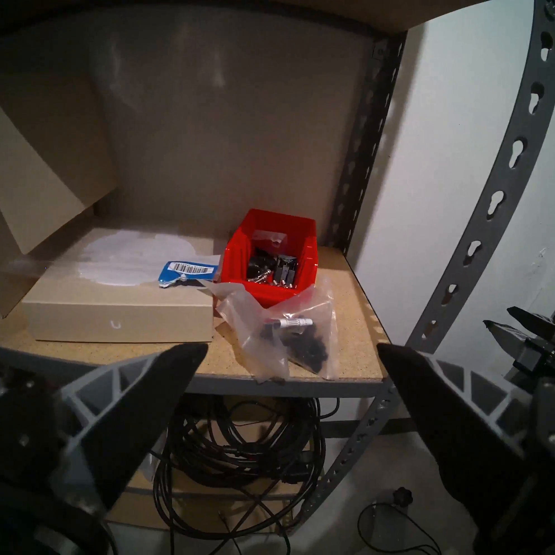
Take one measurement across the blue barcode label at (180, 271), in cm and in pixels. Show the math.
Physical span ≈ 6.0 cm
Endpoints: (158, 275), (216, 267)
Span in pixels = √((216 − 158)² + (275 − 267)²) = 59 px
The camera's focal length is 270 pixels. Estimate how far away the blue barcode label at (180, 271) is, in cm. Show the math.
Depth = focal length × physical span / span in pixels = 270 × 6.0 / 59 = 27.5 cm
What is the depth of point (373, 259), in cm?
58.4
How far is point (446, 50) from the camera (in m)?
0.373
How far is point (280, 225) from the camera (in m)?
0.425
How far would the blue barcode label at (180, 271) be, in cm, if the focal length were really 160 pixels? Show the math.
Depth = focal length × physical span / span in pixels = 160 × 6.0 / 59 = 16.3 cm
